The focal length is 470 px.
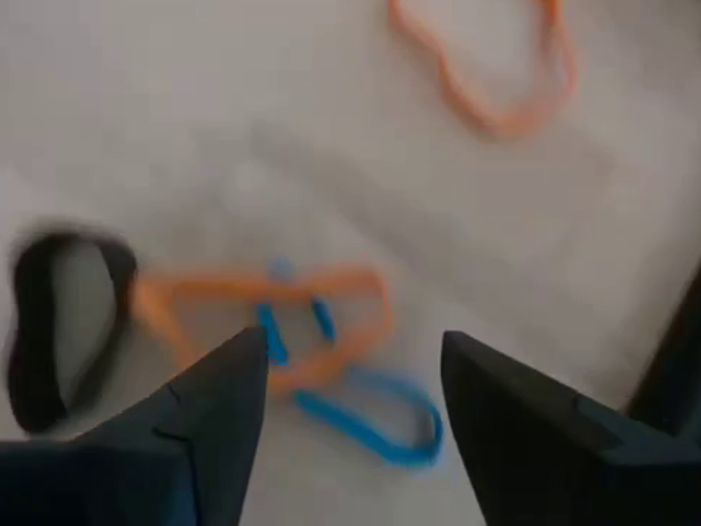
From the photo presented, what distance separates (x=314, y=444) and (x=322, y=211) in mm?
70

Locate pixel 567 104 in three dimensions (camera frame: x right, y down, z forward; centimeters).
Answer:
(6.8, -5.0, 15.5)

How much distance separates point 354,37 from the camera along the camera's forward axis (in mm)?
139

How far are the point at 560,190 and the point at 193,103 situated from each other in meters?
0.116

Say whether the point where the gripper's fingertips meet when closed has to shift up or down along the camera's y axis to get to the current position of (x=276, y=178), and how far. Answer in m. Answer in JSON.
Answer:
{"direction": "up", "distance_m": 0.043}

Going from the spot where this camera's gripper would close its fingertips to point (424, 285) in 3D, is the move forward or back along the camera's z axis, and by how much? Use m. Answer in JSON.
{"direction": "forward", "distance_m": 0.038}

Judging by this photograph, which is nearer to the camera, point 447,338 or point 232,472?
point 232,472

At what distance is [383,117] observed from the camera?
0.142 metres

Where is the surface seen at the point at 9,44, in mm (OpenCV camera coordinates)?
(-90, -58, 118)

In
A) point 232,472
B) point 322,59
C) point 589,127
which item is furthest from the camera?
point 589,127

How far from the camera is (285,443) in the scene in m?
0.141

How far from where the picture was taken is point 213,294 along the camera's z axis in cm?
13.3

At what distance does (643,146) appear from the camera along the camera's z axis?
0.532 feet

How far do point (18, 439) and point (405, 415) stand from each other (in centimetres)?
11.2

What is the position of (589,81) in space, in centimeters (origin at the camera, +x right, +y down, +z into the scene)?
(7.6, -5.8, 15.6)

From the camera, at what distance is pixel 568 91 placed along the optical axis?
155 millimetres

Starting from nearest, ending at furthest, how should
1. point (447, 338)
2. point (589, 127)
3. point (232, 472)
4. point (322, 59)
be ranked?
point (232, 472)
point (447, 338)
point (322, 59)
point (589, 127)

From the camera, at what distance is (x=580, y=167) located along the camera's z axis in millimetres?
157

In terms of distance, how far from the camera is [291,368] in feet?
0.459

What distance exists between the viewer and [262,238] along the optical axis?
0.136 m

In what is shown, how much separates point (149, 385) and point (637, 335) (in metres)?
0.158

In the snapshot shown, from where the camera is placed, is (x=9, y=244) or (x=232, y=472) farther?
(x=9, y=244)

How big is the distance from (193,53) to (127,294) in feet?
0.228

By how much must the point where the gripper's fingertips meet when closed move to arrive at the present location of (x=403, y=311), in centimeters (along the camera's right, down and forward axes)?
(1.4, -0.4, 3.8)

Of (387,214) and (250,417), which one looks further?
(387,214)

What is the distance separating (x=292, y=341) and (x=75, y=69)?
0.096 m

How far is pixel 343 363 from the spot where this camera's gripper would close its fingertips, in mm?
36
